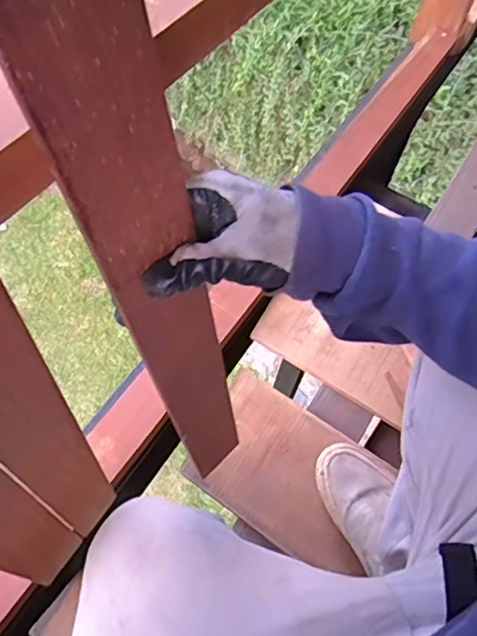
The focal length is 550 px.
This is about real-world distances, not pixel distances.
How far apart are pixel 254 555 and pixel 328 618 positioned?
82 mm

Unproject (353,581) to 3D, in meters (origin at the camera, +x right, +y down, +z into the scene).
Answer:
(0.092, 0.211, 0.474)

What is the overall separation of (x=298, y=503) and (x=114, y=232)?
0.619 m

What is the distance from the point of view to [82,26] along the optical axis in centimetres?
19.8

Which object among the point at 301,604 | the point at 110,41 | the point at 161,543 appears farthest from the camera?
the point at 161,543

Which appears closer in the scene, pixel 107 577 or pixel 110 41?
pixel 110 41

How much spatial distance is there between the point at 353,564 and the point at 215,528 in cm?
30.7

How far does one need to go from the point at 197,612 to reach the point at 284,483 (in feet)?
1.174

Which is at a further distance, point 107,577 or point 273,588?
point 107,577

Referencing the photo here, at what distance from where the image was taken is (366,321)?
390 millimetres

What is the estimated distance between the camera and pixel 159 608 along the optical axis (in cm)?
47.9

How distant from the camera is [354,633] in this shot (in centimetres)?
45.0

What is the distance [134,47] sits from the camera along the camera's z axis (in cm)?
22.1

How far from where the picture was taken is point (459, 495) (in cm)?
46.2

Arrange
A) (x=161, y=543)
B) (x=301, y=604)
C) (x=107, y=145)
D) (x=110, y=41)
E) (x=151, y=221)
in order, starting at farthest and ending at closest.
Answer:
(x=161, y=543)
(x=301, y=604)
(x=151, y=221)
(x=107, y=145)
(x=110, y=41)

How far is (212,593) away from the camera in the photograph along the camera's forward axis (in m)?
0.482

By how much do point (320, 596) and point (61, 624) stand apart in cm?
41.0

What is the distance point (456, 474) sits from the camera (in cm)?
47.5

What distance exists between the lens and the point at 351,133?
3.704ft

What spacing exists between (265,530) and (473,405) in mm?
418

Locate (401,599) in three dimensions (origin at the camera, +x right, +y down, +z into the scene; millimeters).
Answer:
(124, 214, 453)

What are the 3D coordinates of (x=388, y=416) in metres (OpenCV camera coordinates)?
(0.232, 0.151, 0.893)

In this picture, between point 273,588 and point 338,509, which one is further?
point 338,509
